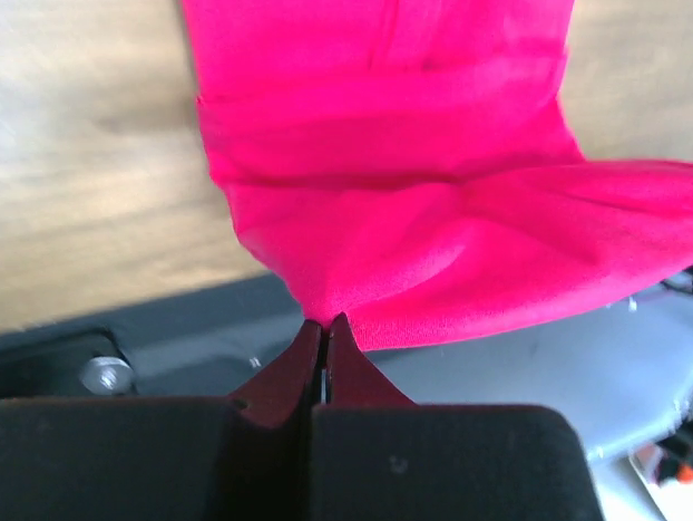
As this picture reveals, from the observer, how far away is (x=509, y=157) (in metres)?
0.30

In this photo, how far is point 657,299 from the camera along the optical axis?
0.54 metres

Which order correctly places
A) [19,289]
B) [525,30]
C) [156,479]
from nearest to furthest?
[156,479] < [19,289] < [525,30]

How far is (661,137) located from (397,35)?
0.29 meters

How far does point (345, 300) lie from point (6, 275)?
22.1 centimetres

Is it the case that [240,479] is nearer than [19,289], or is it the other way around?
[240,479]

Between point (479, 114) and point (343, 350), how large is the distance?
230mm

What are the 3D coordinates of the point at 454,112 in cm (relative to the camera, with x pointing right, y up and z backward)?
(6.8, 9.4, -27.6)

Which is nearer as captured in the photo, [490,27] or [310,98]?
[310,98]

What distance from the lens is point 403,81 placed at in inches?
10.02

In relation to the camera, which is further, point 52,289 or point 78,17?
point 52,289

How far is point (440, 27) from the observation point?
0.828ft

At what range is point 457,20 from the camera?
25.4 cm

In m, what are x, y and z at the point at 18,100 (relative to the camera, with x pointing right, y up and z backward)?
(-0.151, 0.073, -0.200)

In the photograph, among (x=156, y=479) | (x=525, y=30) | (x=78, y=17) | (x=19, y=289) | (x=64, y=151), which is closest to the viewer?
(x=156, y=479)

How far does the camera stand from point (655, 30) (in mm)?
318

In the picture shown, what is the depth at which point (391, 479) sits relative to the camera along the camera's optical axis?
0.098 feet

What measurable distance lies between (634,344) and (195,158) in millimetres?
601

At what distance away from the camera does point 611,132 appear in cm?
35.8

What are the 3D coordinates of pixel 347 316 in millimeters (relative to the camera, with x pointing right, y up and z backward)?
(0, -19, -145)

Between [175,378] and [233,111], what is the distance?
0.670 feet

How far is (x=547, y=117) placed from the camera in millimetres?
302

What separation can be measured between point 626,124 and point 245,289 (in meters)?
0.34
